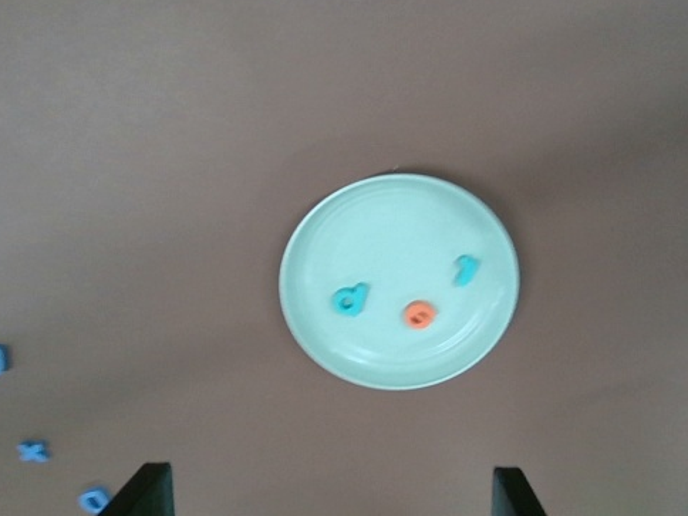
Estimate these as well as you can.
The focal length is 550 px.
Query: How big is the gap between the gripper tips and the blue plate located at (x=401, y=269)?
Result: 314 millimeters.
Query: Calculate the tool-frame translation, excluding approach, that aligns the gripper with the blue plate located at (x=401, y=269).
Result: 37 millimeters to the right, 33 millimeters up.
